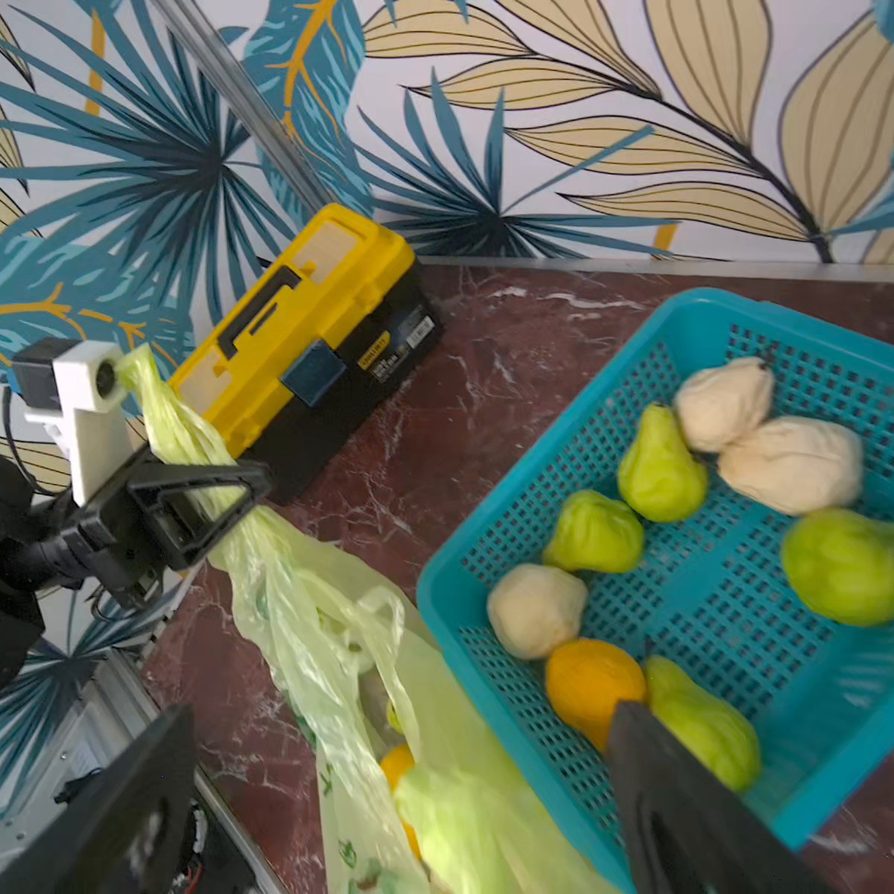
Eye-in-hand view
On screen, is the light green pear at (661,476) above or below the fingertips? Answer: Above.
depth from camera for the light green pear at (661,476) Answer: Approximately 41.1 cm.
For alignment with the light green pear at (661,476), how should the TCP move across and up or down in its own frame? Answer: 21.2 cm right, 12.0 cm down.
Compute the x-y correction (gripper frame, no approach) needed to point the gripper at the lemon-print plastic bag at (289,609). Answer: 6.9 cm left, 13.7 cm down.
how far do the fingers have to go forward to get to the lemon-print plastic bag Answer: Approximately 17.0 cm.
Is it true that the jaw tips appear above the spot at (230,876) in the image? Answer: Yes.
